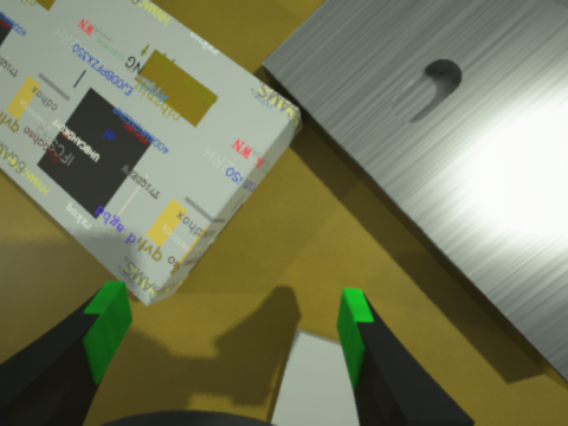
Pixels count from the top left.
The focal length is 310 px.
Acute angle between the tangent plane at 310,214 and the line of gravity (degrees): 90 deg
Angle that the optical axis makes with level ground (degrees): 83 deg
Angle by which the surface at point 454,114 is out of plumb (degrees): 90 deg
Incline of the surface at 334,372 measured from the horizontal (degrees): 0 deg
